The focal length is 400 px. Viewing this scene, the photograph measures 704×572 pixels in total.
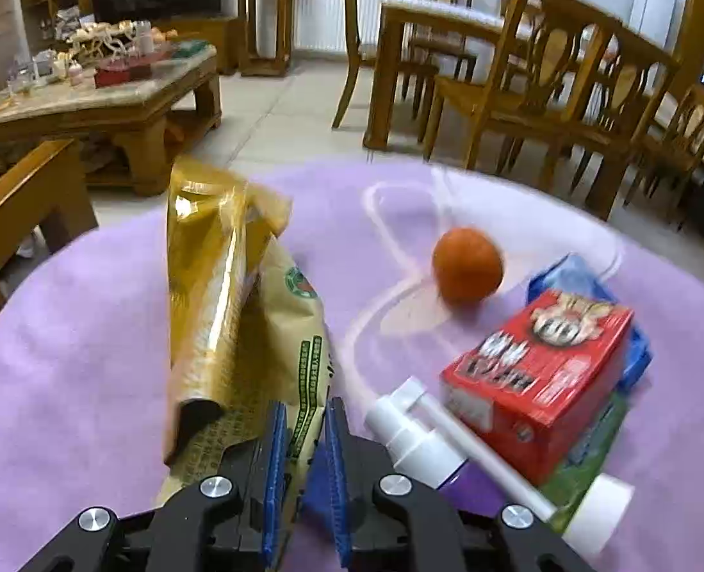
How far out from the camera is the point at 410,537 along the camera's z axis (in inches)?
2.32

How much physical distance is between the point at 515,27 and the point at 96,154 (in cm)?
169.8

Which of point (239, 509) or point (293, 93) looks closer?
point (239, 509)

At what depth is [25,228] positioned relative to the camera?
538 millimetres

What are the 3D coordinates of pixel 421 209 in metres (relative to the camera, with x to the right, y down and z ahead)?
(0.043, -0.048, 0.242)

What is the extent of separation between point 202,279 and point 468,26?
1718mm

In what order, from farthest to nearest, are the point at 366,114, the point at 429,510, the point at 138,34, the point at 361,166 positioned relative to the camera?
the point at 366,114
the point at 138,34
the point at 361,166
the point at 429,510

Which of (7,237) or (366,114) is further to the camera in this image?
(366,114)

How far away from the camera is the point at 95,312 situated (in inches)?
6.26

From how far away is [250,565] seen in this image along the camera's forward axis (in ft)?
0.186

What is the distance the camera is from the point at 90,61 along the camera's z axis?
4.355ft

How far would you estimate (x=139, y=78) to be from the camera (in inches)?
49.80

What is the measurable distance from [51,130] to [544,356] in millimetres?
1748

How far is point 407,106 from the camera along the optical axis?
236.9cm

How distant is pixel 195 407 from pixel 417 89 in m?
2.542

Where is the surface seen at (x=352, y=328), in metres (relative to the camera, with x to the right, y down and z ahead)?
(0.000, 0.019, 0.177)

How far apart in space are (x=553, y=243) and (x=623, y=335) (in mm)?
134

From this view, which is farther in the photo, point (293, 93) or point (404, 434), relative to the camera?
point (293, 93)

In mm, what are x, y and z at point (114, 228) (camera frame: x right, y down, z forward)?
(-135, -35, 197)

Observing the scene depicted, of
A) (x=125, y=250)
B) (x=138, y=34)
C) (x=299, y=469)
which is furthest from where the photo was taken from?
(x=138, y=34)

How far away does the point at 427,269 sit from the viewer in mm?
211

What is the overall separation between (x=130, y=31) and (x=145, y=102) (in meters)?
0.661

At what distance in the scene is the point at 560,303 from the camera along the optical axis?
0.144 m
